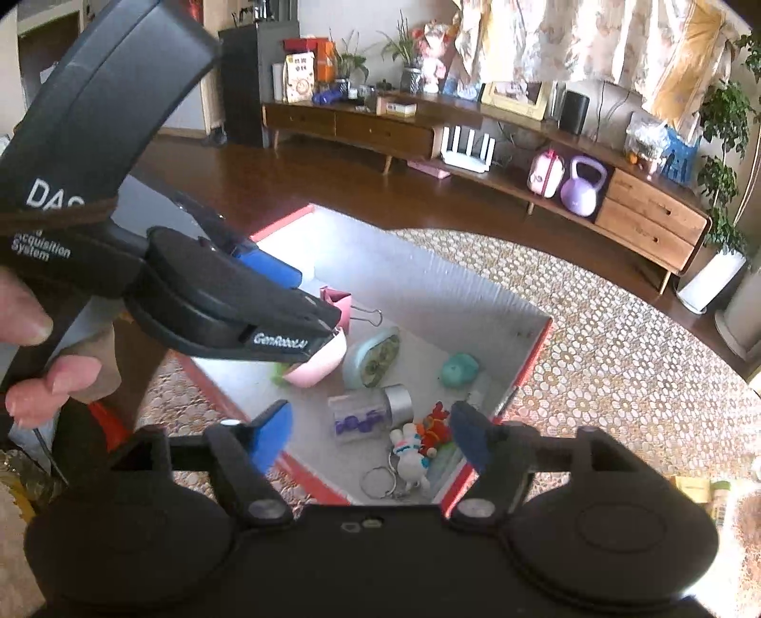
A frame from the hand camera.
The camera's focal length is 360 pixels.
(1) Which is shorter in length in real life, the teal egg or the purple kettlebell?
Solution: the teal egg
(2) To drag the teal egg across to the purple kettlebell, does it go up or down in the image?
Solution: up
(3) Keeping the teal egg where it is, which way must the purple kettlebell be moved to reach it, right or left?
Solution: left
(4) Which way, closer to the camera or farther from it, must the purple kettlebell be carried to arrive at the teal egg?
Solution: closer
